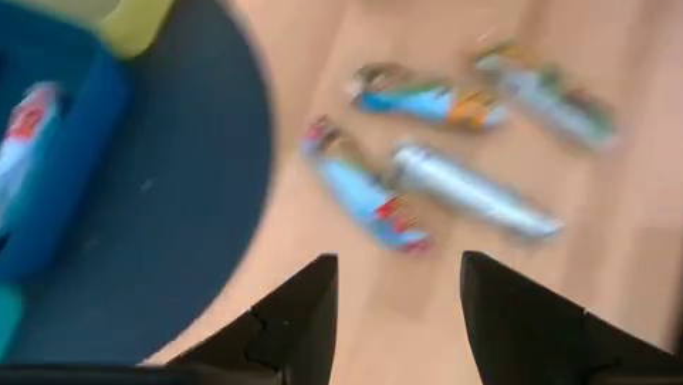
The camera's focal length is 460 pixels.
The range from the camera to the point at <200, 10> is 38.1 cm.
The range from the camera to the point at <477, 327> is 9.3 cm.
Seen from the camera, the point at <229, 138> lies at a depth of 36.4 cm.
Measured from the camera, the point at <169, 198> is 35.3 cm away.
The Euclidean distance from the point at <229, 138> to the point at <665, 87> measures 37.0 cm.
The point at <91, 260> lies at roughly 34.2 cm from the camera.
